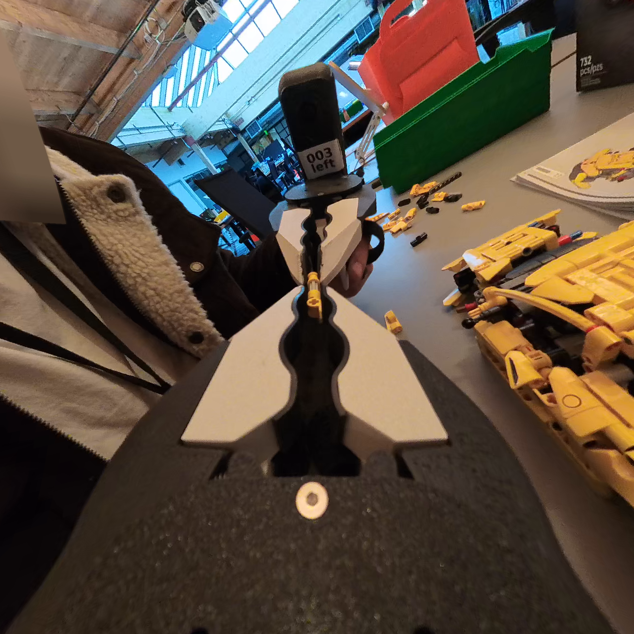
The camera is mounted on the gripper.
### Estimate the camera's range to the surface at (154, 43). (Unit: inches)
The camera is 140.5 inches from the surface at (154, 43).

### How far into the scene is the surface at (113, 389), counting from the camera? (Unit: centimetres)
22.4 centimetres from the camera.

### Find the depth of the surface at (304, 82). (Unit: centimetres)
Close to 19.9 centimetres.

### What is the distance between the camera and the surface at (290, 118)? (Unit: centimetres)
About 22.0 centimetres from the camera.

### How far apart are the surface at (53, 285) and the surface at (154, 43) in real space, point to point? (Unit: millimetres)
Looks like 5335 millimetres.

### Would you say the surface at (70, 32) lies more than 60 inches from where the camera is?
Yes.

